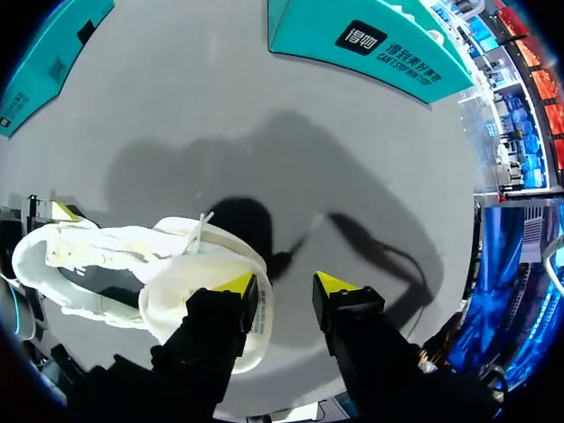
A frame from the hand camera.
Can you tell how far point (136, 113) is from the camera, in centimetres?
I'd estimate 15.9 cm.
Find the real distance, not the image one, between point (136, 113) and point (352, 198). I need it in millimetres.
Somewhere around 292 mm.
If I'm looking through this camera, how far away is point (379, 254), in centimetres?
The camera is 24.5 cm from point (379, 254).
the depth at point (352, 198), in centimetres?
23.0 cm.
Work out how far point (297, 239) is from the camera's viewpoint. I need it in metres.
Maybe 0.213 m.
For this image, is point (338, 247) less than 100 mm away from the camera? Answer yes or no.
no
